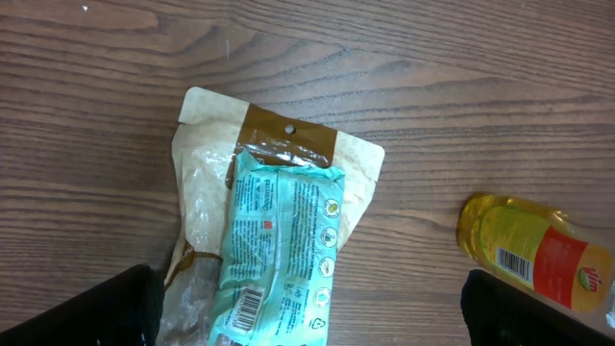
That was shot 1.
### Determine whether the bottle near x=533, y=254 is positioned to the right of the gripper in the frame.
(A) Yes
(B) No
A

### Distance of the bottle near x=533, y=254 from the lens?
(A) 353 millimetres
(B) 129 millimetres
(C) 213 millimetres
C

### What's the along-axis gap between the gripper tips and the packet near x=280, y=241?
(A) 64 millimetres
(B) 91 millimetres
B

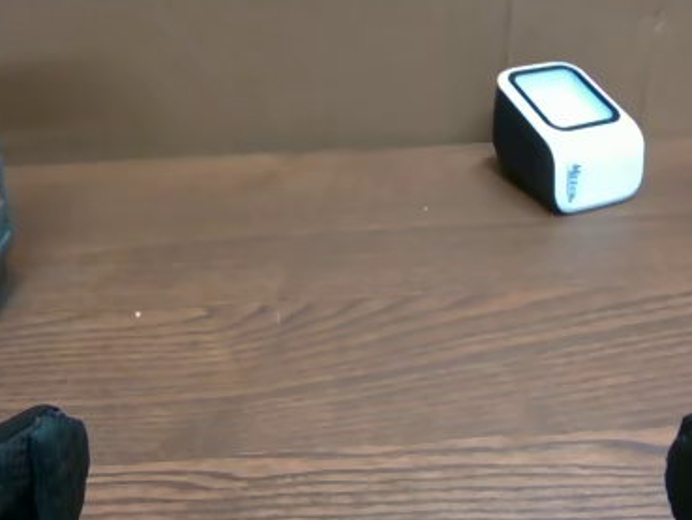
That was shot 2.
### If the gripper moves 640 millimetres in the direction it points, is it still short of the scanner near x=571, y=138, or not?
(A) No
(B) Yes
A

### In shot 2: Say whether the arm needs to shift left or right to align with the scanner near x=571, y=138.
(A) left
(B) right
B

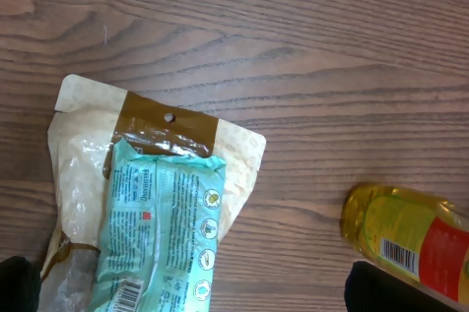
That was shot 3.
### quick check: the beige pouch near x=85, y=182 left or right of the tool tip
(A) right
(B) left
B

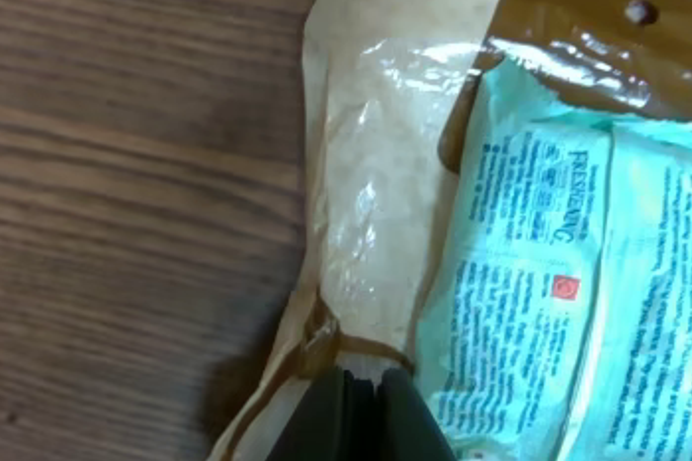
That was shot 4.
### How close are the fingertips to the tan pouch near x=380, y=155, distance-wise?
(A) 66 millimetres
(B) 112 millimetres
A

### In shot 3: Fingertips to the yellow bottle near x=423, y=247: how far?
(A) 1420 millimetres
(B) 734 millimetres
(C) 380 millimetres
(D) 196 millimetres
D

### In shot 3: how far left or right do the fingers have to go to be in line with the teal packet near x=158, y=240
left 18 millimetres

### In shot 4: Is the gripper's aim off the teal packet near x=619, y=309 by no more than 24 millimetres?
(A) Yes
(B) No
B

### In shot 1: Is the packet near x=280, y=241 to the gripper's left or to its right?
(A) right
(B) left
B

